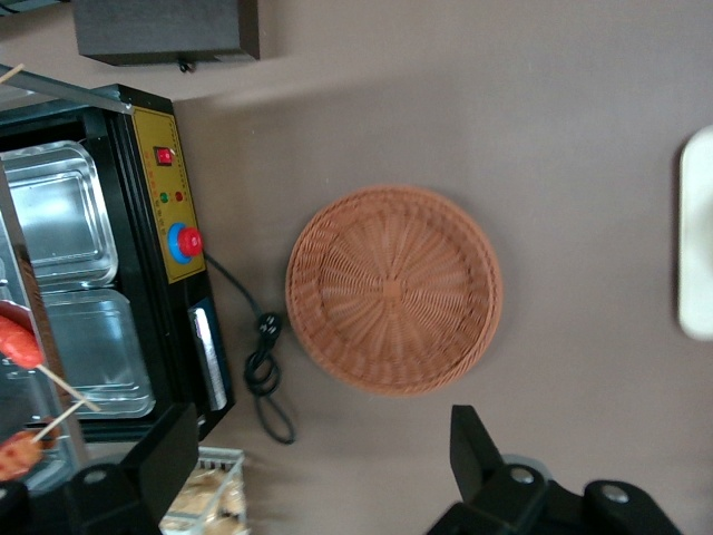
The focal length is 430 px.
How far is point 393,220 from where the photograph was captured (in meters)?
0.599

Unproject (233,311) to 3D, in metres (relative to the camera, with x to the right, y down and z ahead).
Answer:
(-0.201, 0.061, 0.689)

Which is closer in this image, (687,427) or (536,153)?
(536,153)

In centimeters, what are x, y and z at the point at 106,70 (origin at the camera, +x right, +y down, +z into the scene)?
(-37.8, -30.2, 64.1)

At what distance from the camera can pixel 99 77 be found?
64.5cm

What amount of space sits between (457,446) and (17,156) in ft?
2.201

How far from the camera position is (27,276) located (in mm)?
400

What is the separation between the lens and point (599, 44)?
528 mm

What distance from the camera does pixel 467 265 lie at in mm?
593

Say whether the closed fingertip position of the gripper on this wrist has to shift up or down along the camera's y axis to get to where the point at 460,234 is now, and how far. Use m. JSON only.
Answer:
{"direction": "up", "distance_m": 0.103}

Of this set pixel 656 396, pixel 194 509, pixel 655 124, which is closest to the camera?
pixel 655 124

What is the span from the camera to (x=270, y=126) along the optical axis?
618 mm

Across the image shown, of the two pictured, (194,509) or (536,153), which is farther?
(194,509)

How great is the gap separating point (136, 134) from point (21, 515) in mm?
532

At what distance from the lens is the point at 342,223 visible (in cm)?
60.4

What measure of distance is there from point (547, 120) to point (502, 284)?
8.80 inches

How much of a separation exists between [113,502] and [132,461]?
20mm

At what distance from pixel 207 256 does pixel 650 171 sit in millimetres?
629

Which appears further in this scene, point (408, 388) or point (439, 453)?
point (439, 453)

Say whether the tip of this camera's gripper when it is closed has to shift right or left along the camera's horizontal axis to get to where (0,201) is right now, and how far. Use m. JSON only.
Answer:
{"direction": "left", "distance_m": 0.302}

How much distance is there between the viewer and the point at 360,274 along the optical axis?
626mm

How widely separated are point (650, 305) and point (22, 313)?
737 millimetres

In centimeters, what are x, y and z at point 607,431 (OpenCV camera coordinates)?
(36.4, 23.2, 62.9)

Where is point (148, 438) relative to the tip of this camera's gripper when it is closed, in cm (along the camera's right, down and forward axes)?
(-4.8, -0.5, -4.1)

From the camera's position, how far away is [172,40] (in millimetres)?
548

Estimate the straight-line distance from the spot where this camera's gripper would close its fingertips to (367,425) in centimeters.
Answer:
56.4

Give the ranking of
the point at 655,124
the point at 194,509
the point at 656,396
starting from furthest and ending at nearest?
the point at 194,509 → the point at 656,396 → the point at 655,124
